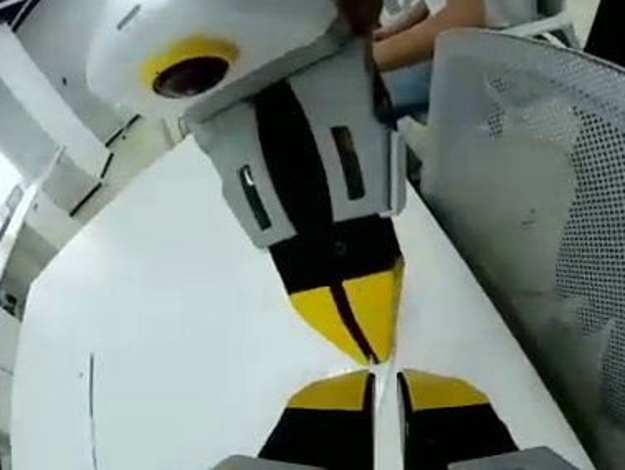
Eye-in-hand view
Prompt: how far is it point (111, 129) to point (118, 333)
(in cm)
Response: 480.7 centimetres

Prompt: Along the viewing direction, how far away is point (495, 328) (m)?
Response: 0.237 metres

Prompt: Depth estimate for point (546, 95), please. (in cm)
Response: 17.4 centimetres

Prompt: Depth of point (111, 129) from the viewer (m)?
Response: 4.229 metres

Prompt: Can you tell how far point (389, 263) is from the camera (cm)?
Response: 13.2 centimetres

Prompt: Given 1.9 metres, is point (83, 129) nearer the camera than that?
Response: no

